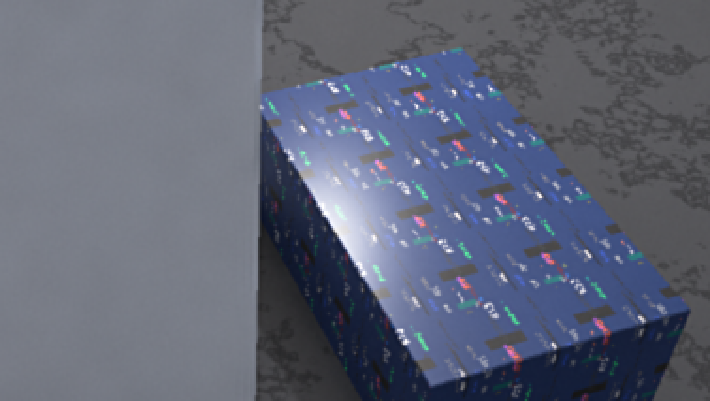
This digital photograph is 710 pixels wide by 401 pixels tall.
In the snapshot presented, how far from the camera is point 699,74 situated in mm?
950

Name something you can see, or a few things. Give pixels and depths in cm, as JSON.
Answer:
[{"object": "box", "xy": [458, 266], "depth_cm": 64.4}]

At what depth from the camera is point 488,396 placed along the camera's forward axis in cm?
60.8

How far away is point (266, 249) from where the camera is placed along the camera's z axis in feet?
2.535

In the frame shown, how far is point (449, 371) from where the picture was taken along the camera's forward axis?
58.7 centimetres
